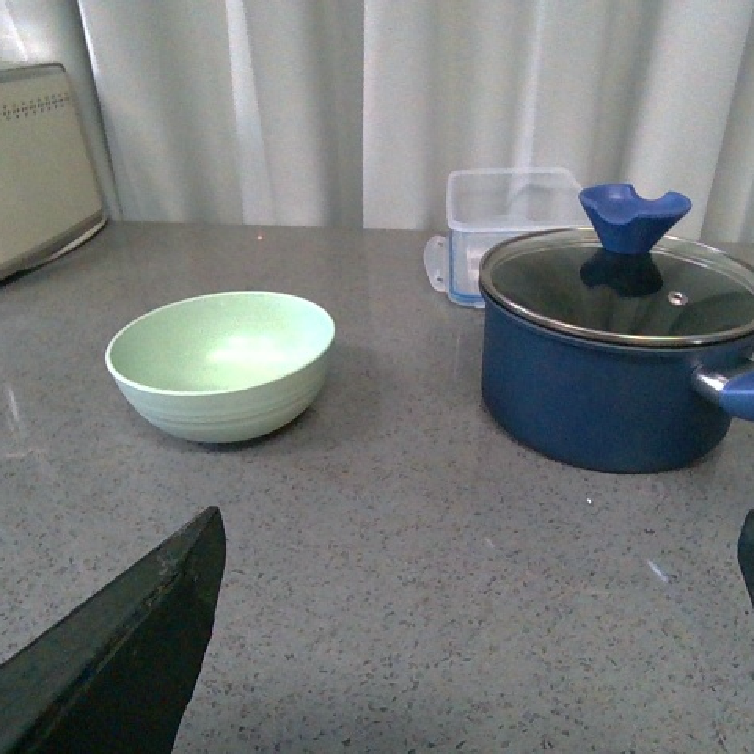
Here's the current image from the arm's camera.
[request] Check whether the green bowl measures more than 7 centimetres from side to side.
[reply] yes
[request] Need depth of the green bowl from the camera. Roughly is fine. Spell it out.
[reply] forty-three centimetres
